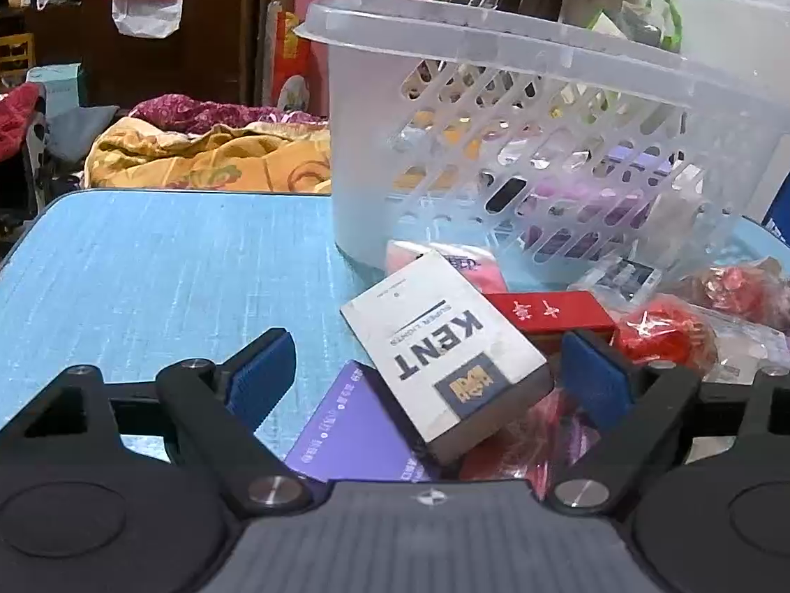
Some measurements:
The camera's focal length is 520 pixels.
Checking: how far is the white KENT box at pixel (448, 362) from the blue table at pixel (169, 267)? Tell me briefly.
It's about 6.8 inches.
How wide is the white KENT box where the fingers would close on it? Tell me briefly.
Maybe 1.4 inches.
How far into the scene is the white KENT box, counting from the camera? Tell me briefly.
Depth: 5.2 inches.
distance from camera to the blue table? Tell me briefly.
Looks like 9.4 inches.
